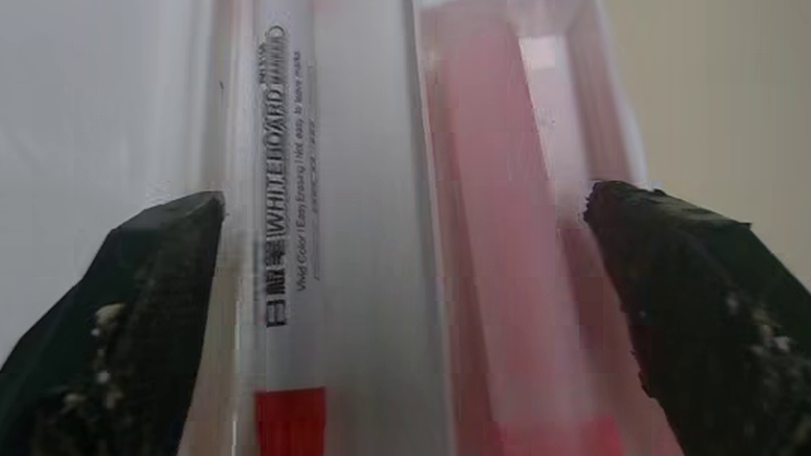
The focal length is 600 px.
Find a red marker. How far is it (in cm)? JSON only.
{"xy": [291, 401], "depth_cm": 10.5}
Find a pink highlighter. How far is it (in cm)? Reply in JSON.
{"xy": [545, 434], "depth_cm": 9.3}
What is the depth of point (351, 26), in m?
0.140
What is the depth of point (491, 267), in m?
0.107
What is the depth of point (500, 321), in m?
0.102
